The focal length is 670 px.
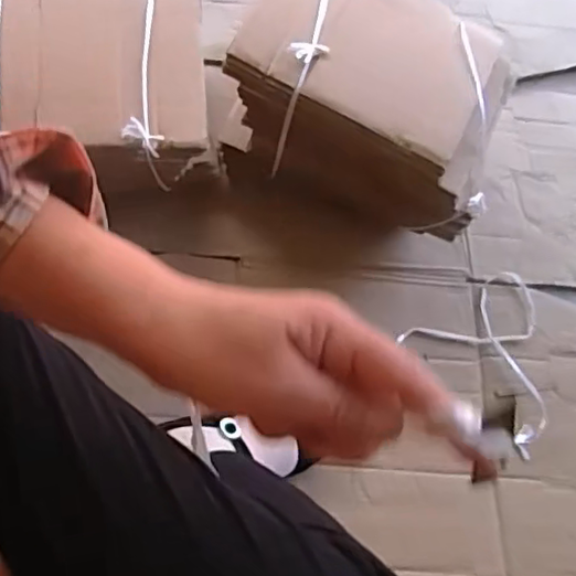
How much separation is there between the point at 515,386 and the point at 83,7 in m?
0.649

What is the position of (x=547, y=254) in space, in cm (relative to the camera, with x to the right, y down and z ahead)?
(31.8, -5.1, 92.3)

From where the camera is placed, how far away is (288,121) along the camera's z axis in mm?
745

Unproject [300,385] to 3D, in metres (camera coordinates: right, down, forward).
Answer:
(0.002, 0.036, 0.274)

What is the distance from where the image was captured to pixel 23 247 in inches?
11.61

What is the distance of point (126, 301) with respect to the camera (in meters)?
0.286

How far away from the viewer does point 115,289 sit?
0.941 ft

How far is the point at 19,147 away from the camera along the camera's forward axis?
11.39 inches

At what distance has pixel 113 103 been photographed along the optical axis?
664 millimetres

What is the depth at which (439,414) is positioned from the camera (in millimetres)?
277

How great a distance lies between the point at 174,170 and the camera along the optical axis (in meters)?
0.694

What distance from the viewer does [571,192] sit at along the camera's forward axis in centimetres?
95.8

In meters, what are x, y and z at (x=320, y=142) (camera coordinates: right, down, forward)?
(0.032, -0.170, 0.776)
